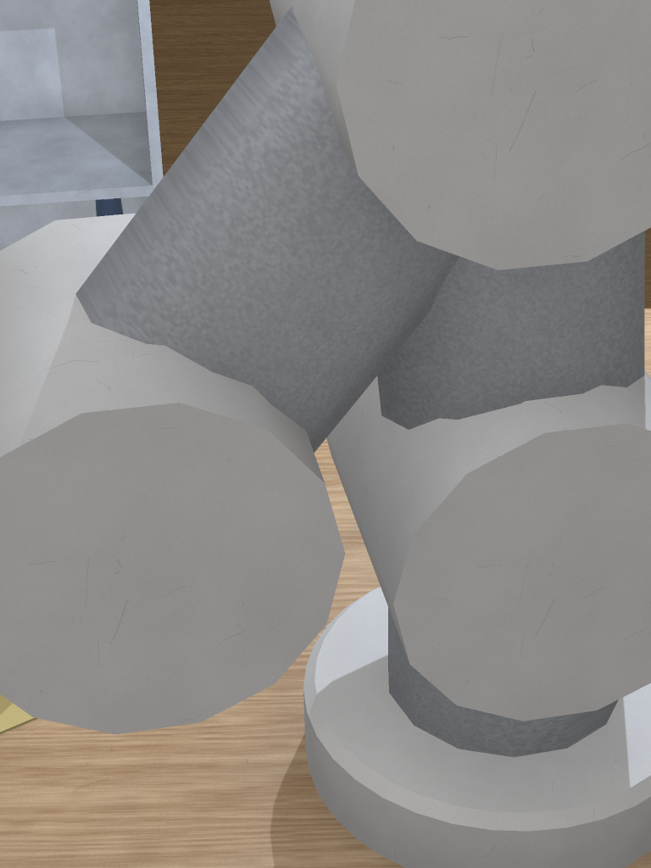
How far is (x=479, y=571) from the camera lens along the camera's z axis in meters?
0.458

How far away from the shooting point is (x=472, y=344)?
0.444 meters

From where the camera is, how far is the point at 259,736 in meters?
0.586

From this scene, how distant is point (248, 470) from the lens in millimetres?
408

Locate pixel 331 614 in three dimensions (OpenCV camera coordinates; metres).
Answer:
(0.002, 0.073, 0.645)

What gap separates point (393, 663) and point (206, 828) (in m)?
0.086

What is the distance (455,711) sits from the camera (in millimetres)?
521

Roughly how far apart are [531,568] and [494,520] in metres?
0.022

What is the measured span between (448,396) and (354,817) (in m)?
0.160

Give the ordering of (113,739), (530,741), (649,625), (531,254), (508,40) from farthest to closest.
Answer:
(113,739)
(530,741)
(649,625)
(531,254)
(508,40)

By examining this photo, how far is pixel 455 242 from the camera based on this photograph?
1.314ft

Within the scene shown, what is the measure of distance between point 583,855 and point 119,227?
0.246 metres

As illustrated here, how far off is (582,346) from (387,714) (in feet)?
0.531

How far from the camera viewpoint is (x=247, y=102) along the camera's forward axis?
0.417 metres

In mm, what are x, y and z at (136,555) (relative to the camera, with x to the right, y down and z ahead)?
(-49, 32, 415)

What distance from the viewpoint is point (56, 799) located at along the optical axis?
1.838 ft

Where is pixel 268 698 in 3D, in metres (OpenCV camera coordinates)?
(-0.022, 0.100, 0.603)

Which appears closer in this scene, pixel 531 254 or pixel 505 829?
pixel 531 254

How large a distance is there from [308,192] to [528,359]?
0.083m

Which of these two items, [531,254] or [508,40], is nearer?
[508,40]

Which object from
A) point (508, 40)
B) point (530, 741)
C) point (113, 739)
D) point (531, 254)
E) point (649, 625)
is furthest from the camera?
point (113, 739)

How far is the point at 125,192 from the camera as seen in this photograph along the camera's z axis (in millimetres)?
1673

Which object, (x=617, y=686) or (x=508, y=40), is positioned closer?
(x=508, y=40)
